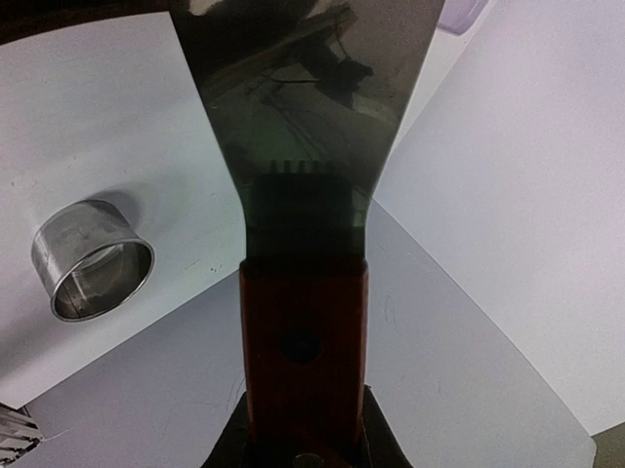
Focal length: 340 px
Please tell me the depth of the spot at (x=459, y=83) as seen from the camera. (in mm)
504
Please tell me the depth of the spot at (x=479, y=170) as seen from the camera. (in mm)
551
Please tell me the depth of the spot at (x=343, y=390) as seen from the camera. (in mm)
62
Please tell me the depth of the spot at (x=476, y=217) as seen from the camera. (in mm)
596
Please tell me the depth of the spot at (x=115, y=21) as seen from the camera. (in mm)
97
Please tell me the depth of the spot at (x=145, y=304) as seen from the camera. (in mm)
309
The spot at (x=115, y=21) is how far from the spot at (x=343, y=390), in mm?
143
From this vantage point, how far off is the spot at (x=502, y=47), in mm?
426
